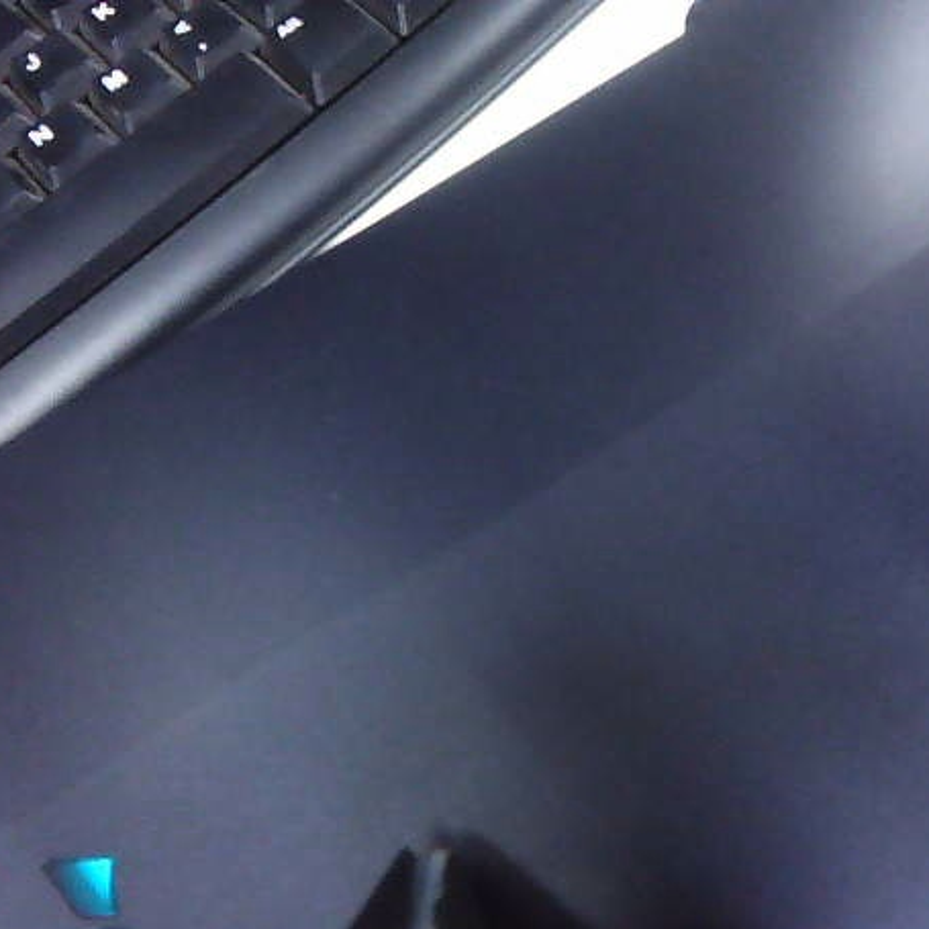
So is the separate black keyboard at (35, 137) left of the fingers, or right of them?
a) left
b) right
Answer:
a) left
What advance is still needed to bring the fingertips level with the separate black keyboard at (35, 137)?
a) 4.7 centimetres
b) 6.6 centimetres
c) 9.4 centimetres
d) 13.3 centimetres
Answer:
d) 13.3 centimetres
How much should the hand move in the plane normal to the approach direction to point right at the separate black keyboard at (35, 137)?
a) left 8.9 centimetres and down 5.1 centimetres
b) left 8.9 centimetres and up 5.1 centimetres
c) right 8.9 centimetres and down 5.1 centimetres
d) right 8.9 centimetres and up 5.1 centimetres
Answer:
b) left 8.9 centimetres and up 5.1 centimetres
